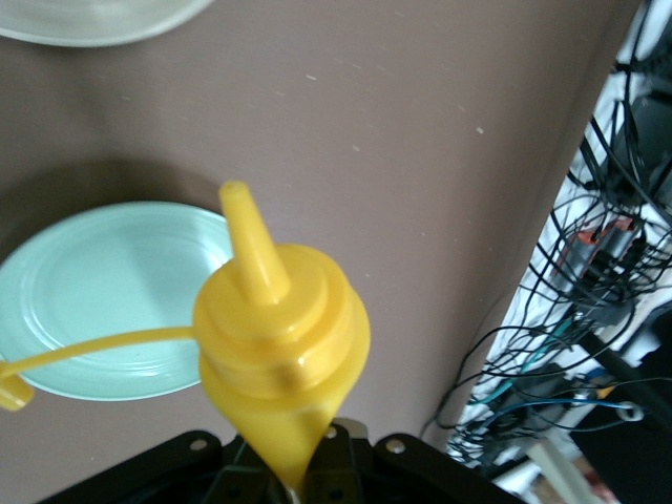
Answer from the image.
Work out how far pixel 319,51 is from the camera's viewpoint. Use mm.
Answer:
265
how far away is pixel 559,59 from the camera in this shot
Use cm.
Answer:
35.5
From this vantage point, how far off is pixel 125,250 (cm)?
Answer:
28.4
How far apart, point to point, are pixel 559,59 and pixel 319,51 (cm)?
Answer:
22.9
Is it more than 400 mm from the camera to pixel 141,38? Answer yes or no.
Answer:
no
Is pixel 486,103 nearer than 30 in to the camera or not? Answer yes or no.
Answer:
yes
